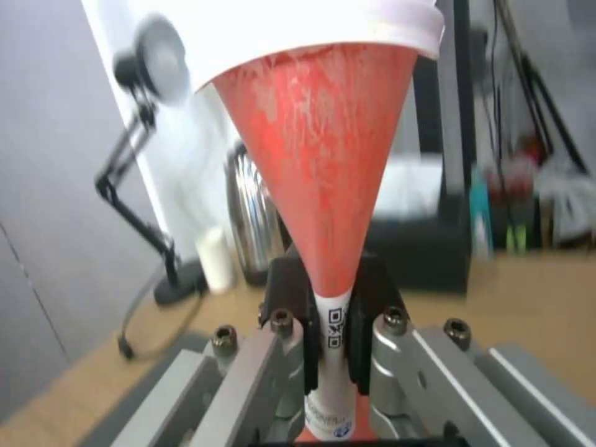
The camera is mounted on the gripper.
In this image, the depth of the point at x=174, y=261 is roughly 73.1 cm.
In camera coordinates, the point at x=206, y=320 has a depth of 56.0 cm.
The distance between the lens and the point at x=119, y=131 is 97.2 cm.
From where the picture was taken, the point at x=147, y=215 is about 105.4 cm away.
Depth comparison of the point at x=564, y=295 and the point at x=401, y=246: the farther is the point at x=401, y=246.
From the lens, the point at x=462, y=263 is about 41.6 cm away.
